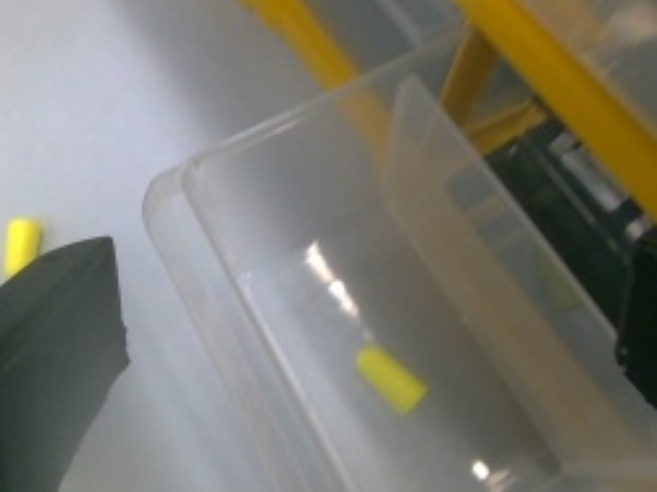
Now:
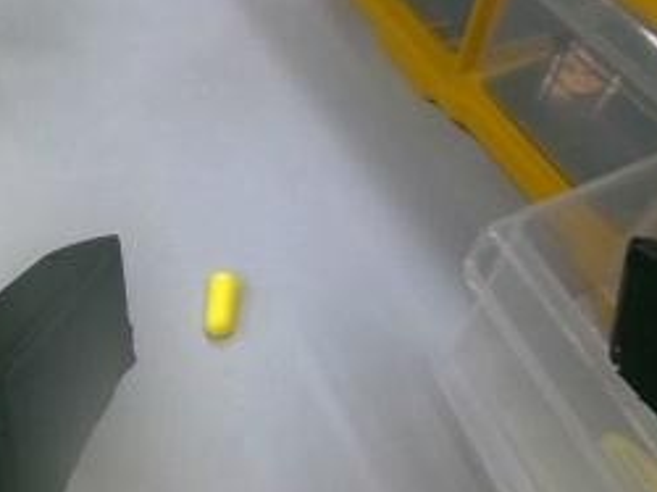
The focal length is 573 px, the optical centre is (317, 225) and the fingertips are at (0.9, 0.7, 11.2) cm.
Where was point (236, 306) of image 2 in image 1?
[35, 252]
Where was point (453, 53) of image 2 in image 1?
out of view
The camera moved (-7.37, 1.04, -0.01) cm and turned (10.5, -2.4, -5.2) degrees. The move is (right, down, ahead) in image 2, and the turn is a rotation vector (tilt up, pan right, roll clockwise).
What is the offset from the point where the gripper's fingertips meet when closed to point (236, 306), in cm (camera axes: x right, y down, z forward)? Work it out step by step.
In image 1: (35, 252)
Lens distortion: small
Corrected for the turn = (35, 252) rotated by (-10.5, 2.4, 5.2) degrees = (53, 333)
Parallax in x = 53 - 236 = -183 px
Pixels from centre = 53 - 317 = -264 px
Depth = (focal length * move right - pixels from centre * move ahead) / parallax = (573 * (-7.37) - (-264) * (-0.01)) / (-183) = (-4223.01 - 2.64) / (-183) = -4225.65 / (-183) = 23.1 cm
Right of the camera = (x - centre x) * depth / focal length = (236 - 317) * 23.1 / 573 = -3.3 cm
Down from the camera = (y - centre y) * depth / focal length = (306 - 225) * 23.1 / 573 = 3.3 cm
From the fingertips = (right, down, depth) - fingertips = (-3.3, 3.3, 23.1) - (0.9, 0.7, 11.2) = (-4.2, 2.6, 11.9) cm
Would the fingertips close on that exact spot? no
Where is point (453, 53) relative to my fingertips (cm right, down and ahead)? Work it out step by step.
In image 1: out of view, so can't triangulate
Depth ~ 29.4 cm
Right of the camera = (x - centre x) * depth / focal length = (453 - 317) * 29.4 / 573 = 7.0 cm
Down from the camera = (y - centre y) * depth / focal length = (53 - 225) * 29.4 / 573 = -8.8 cm
From the fingertips = (right, down, depth) - fingertips = (7.0, -8.8, 29.4) - (0.9, 0.7, 11.2) = (6.1, -9.5, 18.2) cm
Would the fingertips close on that exact spot? no
